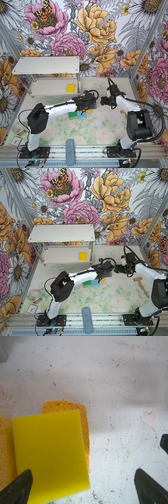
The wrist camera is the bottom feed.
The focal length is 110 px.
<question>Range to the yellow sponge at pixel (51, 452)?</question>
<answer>11.2 centimeters</answer>
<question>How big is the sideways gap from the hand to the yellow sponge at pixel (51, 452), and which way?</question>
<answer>left by 3.3 centimeters</answer>
